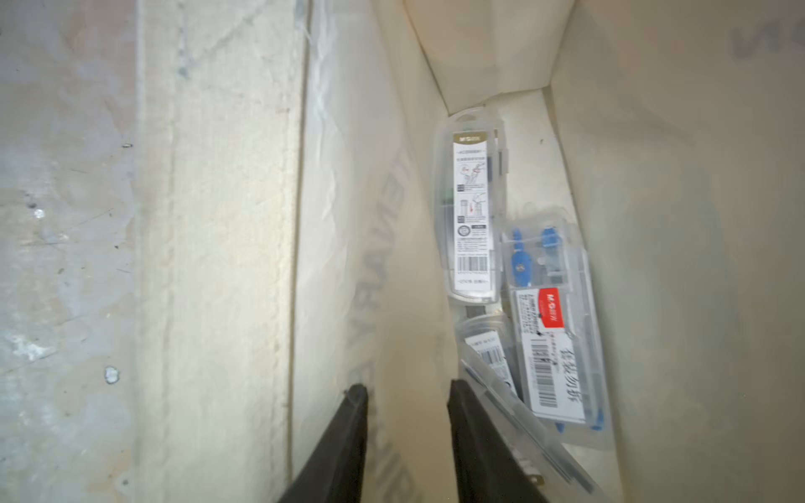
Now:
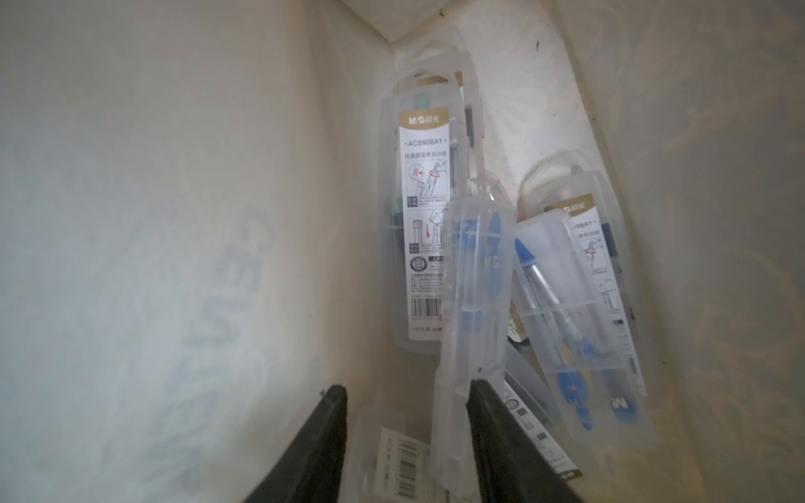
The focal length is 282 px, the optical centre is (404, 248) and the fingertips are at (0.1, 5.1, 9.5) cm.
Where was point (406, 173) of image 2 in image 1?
[457, 170]
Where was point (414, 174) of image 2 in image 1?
[462, 170]
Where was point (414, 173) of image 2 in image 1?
[463, 170]
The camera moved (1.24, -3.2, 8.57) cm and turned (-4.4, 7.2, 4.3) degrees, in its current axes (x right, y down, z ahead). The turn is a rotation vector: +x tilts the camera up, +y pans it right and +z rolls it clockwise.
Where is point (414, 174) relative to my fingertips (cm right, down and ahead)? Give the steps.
Match in image 1: (462, 170)
Lens distortion: small, but non-square pixels can throw off triangulation
Depth by eye ≈ 16.7 cm
Right of the camera ≈ 0.6 cm
Down from the camera ≈ -4.1 cm
Offset = (right, down, depth) - fingertips = (0.6, -4.1, 16.7) - (0.1, 5.1, 9.5) = (0.5, -9.2, 7.2) cm
Between the fingers? no
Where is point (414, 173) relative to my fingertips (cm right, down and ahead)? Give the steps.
Match in image 1: (463, 170)
Lens distortion: small, but non-square pixels can throw off triangulation
Depth by eye ≈ 16.7 cm
Right of the camera ≈ 0.6 cm
Down from the camera ≈ -4.1 cm
Offset = (right, down, depth) - fingertips = (0.6, -4.1, 16.7) - (0.1, 5.1, 9.5) = (0.5, -9.2, 7.2) cm
Between the fingers? no
